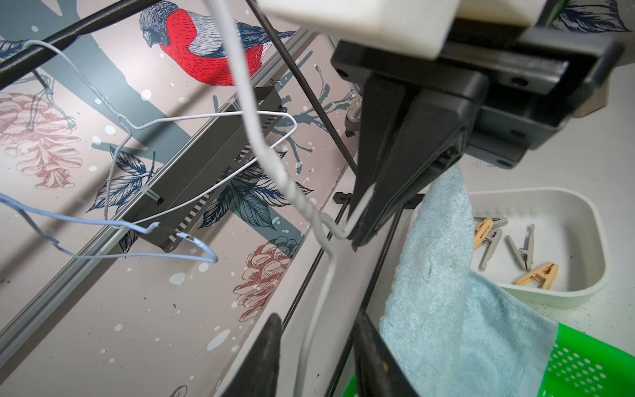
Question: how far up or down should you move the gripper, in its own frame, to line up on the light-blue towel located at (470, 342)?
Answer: Down: 18.8 centimetres.

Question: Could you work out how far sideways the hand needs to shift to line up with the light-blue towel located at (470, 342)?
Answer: Right: 19.0 centimetres.

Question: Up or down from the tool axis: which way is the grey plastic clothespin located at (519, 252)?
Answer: Down.

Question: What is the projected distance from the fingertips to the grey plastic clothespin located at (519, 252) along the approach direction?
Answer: 22.1 centimetres.

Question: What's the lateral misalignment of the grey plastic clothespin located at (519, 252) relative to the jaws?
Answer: Right: 33.2 centimetres.

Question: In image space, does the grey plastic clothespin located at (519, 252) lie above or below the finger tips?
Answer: Above.

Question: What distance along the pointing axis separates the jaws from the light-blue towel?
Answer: 10.5 centimetres.

